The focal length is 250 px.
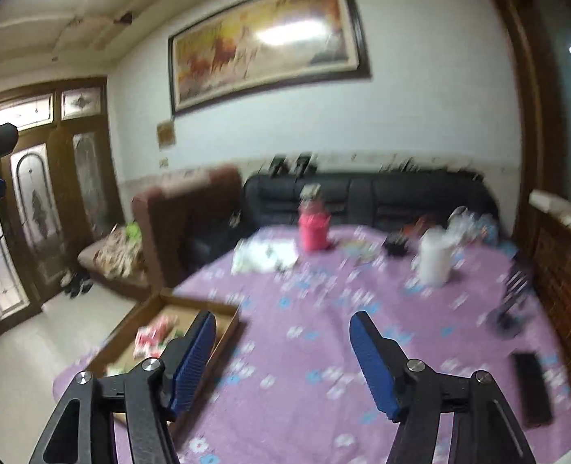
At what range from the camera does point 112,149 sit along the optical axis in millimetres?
2746

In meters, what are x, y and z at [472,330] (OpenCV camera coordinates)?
(0.356, 0.179, 0.347)

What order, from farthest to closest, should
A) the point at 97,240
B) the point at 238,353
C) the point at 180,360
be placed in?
the point at 97,240
the point at 238,353
the point at 180,360

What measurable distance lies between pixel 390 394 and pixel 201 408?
13.04 inches

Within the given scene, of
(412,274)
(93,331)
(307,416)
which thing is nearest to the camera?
(307,416)

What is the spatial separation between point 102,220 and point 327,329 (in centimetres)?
345.9

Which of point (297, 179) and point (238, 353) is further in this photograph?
point (297, 179)

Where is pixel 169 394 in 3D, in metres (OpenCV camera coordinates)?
(-0.037, 0.051, 0.060)

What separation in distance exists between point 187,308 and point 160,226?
1099mm

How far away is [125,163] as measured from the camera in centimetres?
281.6

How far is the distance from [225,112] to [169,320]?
2.027 meters

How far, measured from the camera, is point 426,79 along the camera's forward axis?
1.314 m

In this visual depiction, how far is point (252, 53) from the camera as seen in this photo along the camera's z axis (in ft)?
5.610

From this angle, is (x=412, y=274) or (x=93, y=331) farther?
(x=93, y=331)

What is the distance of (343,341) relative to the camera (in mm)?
394

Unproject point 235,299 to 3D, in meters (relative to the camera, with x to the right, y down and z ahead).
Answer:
(-0.114, 0.152, 0.541)

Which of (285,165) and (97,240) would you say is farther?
(97,240)

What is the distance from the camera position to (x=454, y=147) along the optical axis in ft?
4.603

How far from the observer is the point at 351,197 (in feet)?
5.206

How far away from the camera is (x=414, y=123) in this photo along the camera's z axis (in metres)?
1.474

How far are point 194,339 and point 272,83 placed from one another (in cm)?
208.6

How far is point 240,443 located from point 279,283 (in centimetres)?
39.4

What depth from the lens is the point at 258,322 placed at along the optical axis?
466 millimetres
